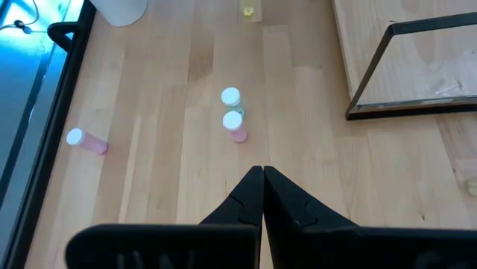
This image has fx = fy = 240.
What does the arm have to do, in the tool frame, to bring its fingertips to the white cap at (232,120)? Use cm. left: 2.1, then down: 3.4, then forward: 21.5
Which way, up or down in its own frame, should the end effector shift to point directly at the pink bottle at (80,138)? down
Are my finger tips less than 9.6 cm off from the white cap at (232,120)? No.
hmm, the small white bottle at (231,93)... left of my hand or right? left
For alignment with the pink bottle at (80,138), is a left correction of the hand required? Yes.
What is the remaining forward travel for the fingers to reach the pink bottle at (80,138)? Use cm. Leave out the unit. 23.9
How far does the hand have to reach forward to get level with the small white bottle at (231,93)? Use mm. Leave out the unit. 242
